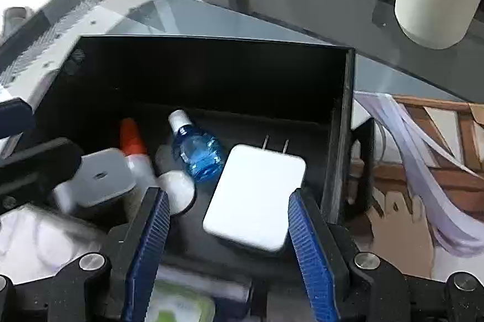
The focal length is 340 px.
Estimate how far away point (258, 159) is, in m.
0.190
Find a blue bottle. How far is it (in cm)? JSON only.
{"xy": [198, 151], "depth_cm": 21.5}
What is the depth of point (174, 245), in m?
0.192
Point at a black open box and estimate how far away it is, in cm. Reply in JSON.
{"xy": [212, 68], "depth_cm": 20.4}
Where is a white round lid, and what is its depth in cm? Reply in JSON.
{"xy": [179, 187], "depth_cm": 21.2}
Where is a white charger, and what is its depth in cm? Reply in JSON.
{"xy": [257, 199], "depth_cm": 17.6}
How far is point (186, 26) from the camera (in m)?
0.331
